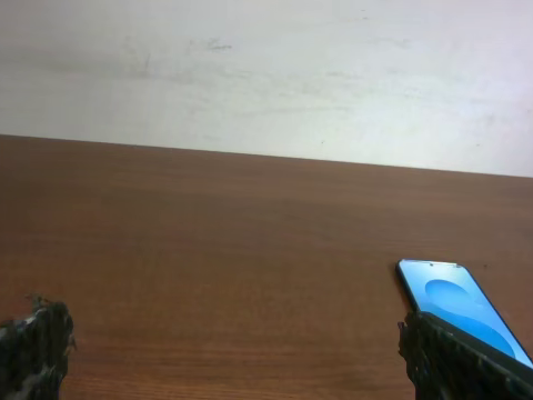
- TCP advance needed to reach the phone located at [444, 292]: 20.6cm.
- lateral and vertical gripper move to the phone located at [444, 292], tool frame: 19.8cm to the right, 16.4cm down.
